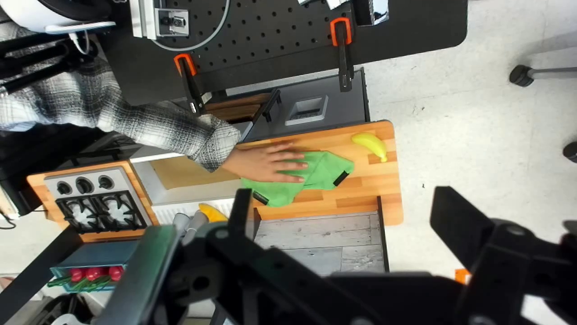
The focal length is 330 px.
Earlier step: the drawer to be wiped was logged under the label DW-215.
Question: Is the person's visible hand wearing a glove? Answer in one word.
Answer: No

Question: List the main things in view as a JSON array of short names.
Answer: ["hand", "green cloth", "yellow banana-shaped object", "wooden countertop", "toy stove", "black pegboard table", "orange and black clamps", "open drawer"]

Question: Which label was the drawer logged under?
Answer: DW-215

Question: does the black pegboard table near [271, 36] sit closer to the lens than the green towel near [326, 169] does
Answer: Yes

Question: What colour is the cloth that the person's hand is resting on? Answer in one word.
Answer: Green

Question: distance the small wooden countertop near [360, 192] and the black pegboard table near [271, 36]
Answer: 455 millimetres

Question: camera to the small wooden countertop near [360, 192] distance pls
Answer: 826 millimetres

